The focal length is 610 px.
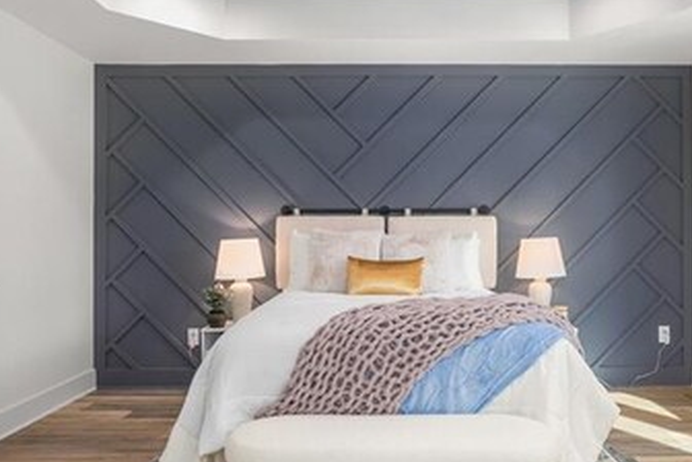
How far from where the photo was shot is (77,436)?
12.0 ft

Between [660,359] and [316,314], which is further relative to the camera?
[660,359]

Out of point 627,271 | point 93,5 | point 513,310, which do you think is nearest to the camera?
point 513,310

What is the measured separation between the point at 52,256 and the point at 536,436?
3.48 m

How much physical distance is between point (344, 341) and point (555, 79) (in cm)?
299

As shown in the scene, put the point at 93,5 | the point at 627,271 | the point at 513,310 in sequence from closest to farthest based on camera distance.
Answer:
the point at 513,310, the point at 93,5, the point at 627,271

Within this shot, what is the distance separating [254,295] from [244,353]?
2153 mm

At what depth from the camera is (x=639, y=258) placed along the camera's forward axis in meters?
4.35

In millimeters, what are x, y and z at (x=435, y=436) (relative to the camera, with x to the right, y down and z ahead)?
(299, 670, 1956)

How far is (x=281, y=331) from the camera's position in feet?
8.46

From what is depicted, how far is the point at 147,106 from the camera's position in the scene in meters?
4.79

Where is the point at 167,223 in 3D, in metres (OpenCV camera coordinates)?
(-1.28, -0.04, 4.76)

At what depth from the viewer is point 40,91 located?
4.20 m

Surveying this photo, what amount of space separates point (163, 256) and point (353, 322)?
2595 millimetres

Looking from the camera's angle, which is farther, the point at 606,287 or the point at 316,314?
the point at 606,287

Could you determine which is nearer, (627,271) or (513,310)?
(513,310)

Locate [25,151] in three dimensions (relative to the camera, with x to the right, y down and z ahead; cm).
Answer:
(-190, -47, 403)

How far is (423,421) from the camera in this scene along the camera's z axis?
6.87 ft

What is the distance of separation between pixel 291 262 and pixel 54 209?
156 cm

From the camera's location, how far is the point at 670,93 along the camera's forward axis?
4362mm

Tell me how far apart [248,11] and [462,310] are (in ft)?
8.70

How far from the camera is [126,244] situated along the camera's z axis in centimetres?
479

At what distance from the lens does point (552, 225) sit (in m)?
4.44
